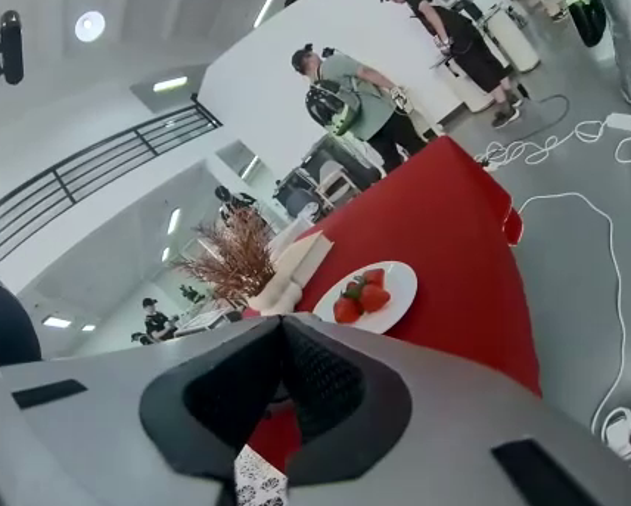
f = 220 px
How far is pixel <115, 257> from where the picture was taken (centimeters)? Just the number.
369.7
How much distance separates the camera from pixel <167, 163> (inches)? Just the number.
114.8
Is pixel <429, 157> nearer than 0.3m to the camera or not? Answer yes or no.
no
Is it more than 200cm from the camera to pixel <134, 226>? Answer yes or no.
yes
